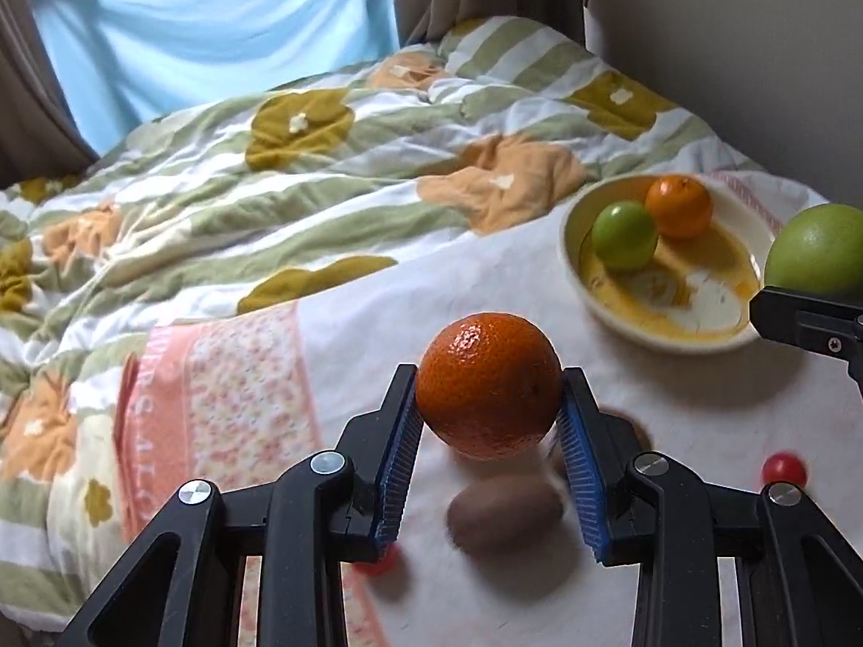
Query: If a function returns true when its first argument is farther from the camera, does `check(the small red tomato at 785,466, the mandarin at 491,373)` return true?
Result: yes
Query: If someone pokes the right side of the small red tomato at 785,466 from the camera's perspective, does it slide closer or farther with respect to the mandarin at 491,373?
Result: closer
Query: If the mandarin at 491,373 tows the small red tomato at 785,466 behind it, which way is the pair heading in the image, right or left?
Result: left
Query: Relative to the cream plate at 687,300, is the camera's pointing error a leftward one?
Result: yes
